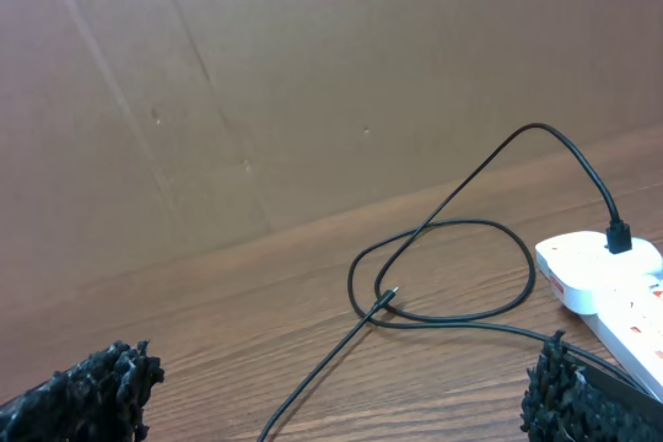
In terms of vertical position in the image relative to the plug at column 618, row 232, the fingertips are further down.
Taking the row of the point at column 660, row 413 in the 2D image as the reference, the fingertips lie above it.
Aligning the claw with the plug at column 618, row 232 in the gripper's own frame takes 18.9cm to the right and 5.0cm down.
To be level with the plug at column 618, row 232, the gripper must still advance 17.4cm.
